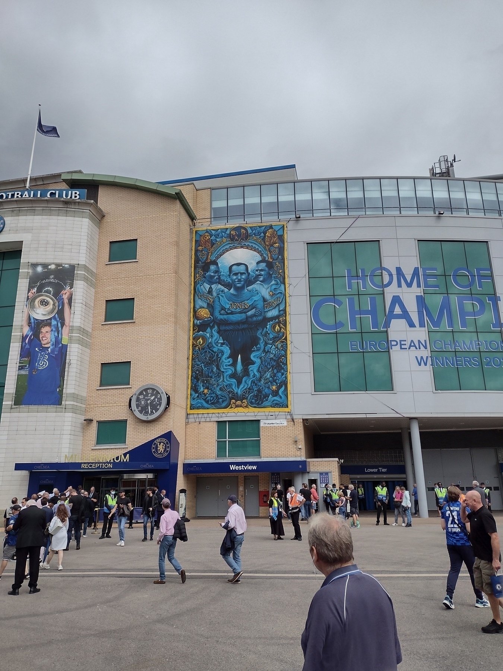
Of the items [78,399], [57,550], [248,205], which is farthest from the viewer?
[248,205]

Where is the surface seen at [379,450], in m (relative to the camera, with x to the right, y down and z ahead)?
(10.01, 8.99, 40.38)

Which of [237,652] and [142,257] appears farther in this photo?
[142,257]

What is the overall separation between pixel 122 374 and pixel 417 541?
20646 millimetres

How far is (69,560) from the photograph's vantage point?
580 inches

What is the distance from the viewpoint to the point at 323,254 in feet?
119

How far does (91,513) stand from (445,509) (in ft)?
57.7

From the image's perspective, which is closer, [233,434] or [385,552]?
[385,552]

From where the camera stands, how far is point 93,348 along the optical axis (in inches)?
1305

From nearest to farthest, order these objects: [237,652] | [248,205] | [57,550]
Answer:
1. [237,652]
2. [57,550]
3. [248,205]

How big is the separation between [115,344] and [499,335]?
25180 millimetres

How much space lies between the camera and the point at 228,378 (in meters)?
33.5

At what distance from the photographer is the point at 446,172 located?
48844 millimetres

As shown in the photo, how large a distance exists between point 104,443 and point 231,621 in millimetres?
25065

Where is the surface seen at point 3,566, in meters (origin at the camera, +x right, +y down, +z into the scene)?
(-5.47, 5.11, 11.44)

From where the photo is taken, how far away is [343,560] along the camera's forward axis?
3184 millimetres

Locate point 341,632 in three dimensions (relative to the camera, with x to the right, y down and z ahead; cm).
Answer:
(49, 164, 286)

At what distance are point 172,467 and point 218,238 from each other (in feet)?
53.1

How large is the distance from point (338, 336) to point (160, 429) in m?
13.0

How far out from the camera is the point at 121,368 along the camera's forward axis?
32625 mm

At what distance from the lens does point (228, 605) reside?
8648 millimetres

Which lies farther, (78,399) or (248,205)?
(248,205)

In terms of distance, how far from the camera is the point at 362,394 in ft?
108
